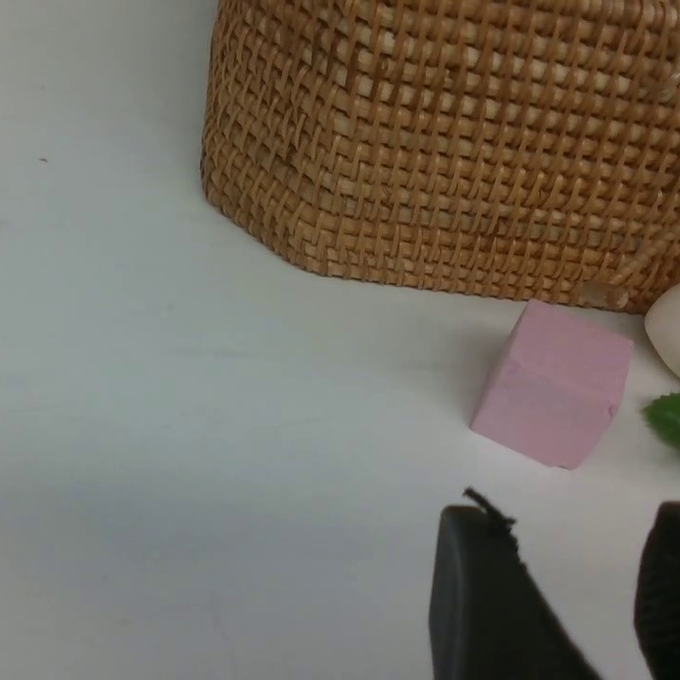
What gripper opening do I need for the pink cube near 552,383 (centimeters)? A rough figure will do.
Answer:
3 cm
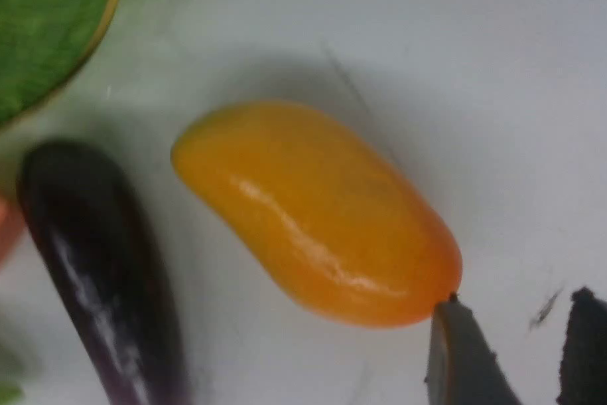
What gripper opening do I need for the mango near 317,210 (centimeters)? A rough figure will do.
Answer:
6 cm
